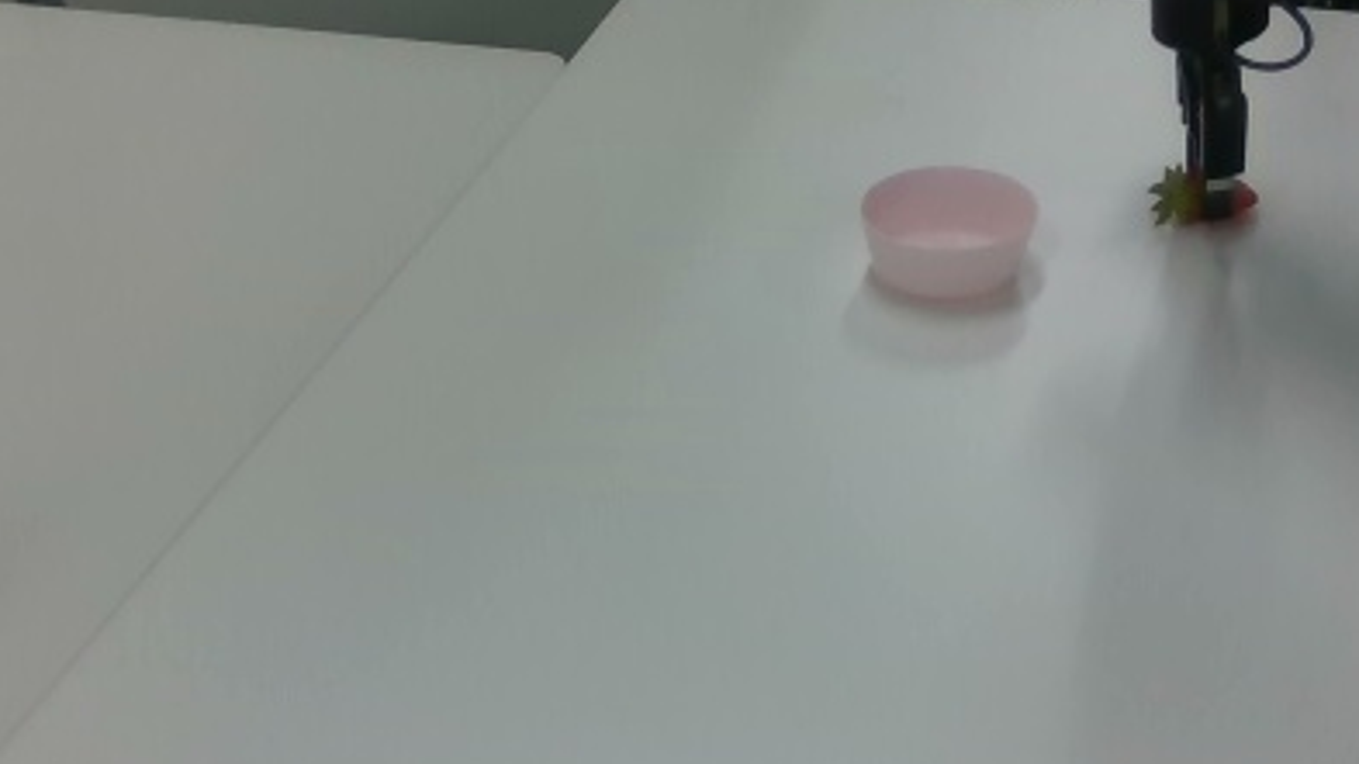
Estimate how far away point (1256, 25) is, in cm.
136.3
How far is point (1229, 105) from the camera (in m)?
1.357
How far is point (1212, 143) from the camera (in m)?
1.375
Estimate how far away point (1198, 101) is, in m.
1.407
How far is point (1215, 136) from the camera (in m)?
1.371
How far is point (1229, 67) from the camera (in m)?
1.371
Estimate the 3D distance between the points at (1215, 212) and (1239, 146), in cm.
6.3
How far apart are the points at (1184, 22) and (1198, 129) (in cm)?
7.8
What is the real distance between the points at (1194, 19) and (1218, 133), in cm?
7.5
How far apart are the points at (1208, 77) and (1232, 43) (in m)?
0.026
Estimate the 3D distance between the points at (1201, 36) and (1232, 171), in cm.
9.2
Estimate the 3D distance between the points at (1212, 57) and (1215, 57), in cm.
0.2
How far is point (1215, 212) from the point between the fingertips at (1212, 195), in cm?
4.5
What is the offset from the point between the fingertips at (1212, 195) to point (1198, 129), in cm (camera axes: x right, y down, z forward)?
-3.0, -3.4, -6.2
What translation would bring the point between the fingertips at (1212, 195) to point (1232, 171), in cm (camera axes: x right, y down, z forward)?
-1.2, -0.3, -7.7
